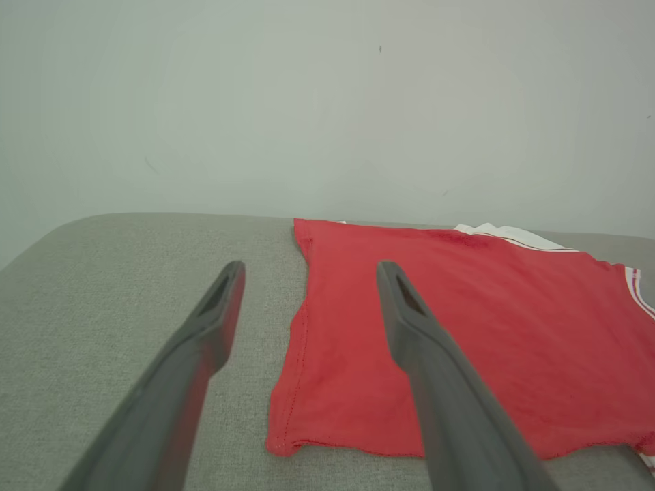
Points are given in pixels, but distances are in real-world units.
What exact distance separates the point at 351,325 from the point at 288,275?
91 mm

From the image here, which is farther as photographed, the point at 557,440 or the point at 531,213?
the point at 531,213

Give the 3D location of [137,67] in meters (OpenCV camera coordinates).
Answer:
(-0.300, -0.281, 0.495)

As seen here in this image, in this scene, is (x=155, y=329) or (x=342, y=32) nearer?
(x=155, y=329)

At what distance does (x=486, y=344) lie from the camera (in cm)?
29.4

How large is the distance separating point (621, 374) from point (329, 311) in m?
0.245

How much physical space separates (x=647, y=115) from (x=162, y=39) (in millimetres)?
880

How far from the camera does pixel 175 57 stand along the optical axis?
19.50 inches

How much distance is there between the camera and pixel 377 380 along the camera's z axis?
0.815 ft

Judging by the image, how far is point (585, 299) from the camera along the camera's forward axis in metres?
0.366

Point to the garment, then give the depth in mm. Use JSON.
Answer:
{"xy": [485, 328], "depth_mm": 308}

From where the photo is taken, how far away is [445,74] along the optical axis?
55.8cm

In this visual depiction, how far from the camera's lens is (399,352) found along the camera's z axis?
0.083 meters

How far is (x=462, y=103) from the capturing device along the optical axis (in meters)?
0.586

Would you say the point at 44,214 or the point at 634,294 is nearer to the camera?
the point at 634,294

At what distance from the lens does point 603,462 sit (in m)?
0.230

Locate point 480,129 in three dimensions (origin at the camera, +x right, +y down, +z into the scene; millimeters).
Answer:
(277, -210, 614)

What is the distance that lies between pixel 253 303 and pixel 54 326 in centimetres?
16.6
